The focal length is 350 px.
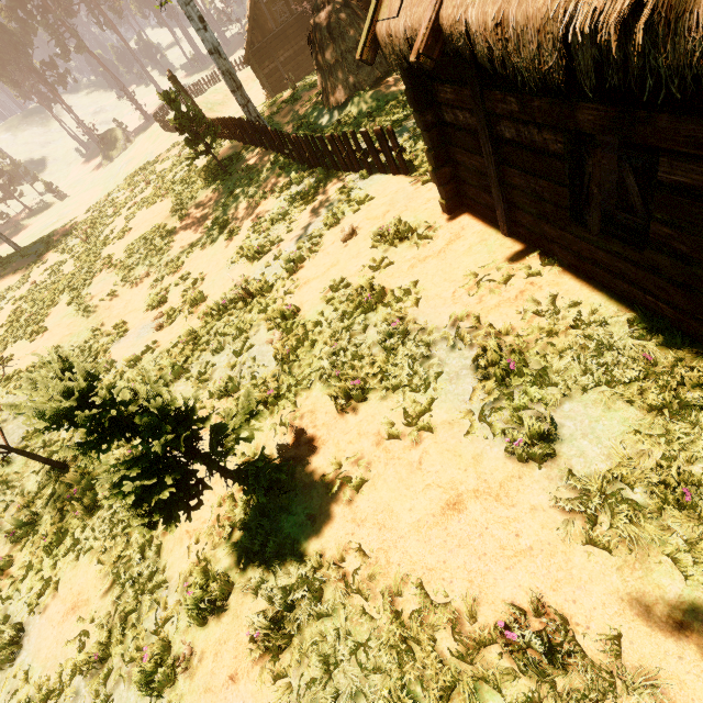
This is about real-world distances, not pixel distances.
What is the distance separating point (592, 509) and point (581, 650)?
1215mm

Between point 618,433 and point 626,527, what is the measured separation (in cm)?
102

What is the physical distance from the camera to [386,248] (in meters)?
8.13

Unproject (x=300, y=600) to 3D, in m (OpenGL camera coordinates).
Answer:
(-0.66, -3.20, -4.53)

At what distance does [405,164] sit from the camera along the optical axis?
9406 mm

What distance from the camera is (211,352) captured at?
899cm

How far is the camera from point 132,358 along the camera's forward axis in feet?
33.6

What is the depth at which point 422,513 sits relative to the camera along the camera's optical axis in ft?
14.5

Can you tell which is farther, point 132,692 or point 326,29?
point 326,29

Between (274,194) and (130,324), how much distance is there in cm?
733

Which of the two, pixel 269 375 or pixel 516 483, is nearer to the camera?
pixel 516 483

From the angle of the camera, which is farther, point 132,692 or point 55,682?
point 55,682

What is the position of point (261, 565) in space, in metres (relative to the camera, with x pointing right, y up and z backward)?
(-1.27, -3.04, -5.00)

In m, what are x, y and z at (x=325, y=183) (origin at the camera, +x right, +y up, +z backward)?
(-0.88, 5.73, -12.02)

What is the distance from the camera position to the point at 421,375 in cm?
554

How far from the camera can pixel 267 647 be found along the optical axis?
4.39 meters

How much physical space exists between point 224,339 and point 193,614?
601 centimetres

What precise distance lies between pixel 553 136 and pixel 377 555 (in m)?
5.50

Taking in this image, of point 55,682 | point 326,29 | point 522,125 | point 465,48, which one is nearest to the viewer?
point 465,48

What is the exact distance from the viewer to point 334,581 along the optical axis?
446 cm

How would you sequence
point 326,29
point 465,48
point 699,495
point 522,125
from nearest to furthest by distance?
point 699,495, point 465,48, point 522,125, point 326,29

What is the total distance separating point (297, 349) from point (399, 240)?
3404 mm

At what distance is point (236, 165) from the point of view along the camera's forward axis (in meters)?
16.6
